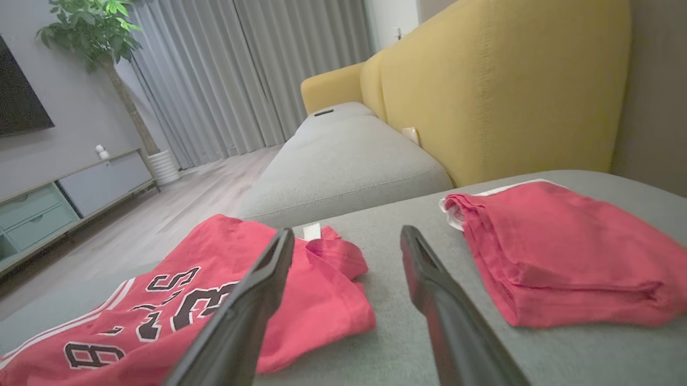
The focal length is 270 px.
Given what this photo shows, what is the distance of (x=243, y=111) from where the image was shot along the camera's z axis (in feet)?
11.59

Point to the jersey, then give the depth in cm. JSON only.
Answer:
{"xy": [333, 306], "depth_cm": 21.3}

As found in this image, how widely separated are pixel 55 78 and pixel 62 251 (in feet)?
5.42

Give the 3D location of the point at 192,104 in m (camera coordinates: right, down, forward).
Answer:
(-2.006, -1.464, 3.461)

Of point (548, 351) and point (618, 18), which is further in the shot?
point (618, 18)

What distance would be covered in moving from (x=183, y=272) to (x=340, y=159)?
0.53 meters

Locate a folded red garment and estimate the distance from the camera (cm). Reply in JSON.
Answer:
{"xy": [563, 252], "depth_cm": 19.2}

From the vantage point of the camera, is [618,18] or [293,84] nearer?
[618,18]

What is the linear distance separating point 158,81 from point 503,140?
4.19m

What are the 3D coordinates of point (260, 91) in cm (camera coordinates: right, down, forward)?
(-108.7, -161.0, 343.1)

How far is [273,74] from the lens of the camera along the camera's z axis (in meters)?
3.36

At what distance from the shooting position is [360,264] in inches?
9.91

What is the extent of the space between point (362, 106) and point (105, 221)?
2500 mm

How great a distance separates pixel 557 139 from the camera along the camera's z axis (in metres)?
0.51

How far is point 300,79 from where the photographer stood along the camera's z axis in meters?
3.40

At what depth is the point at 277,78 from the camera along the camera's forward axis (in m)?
3.39

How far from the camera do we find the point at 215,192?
2.25 m

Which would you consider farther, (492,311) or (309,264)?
(309,264)

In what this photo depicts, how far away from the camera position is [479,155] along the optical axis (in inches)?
21.64
